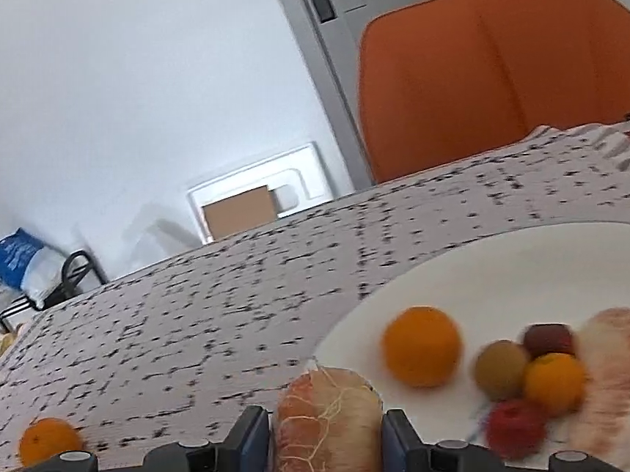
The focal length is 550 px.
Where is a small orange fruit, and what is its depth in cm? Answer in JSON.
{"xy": [420, 342], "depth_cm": 24.2}
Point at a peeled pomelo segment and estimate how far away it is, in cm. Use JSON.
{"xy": [624, 352], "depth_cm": 19.8}
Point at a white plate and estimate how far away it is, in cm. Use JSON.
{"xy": [497, 286], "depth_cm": 27.2}
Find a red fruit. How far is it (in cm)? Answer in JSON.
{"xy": [514, 432], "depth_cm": 19.2}
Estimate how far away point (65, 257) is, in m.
1.89
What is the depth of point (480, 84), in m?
0.71
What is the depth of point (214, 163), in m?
1.76
